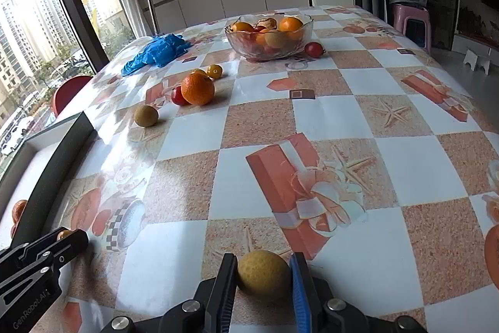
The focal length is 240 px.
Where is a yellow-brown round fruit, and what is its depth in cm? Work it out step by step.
Position in the image: (264, 276)
Endpoints: (264, 250), (264, 300)
Size in pixels = 300 − 250 = 50 px
Real size ≈ 2.3 cm
Distance from the camera = focal length × real size / size in pixels = 240 × 2.3 / 50 = 11.0 cm
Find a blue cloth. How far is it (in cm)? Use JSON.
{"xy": [161, 51], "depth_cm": 34.6}
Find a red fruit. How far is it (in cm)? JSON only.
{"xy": [314, 49], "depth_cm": 25.8}
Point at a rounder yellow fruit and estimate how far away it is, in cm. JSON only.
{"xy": [215, 70], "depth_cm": 26.0}
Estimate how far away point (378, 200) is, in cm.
14.1
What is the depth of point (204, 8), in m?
1.17
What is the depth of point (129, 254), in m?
0.15
